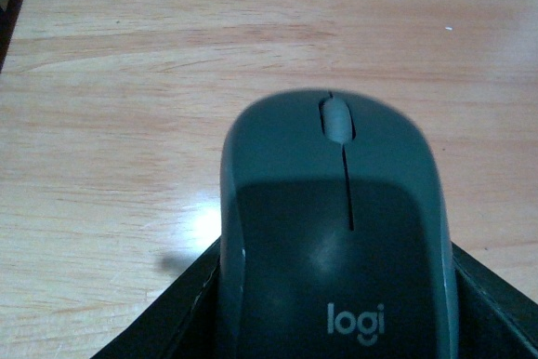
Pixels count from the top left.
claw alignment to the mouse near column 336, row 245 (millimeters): right by 0; up by 18
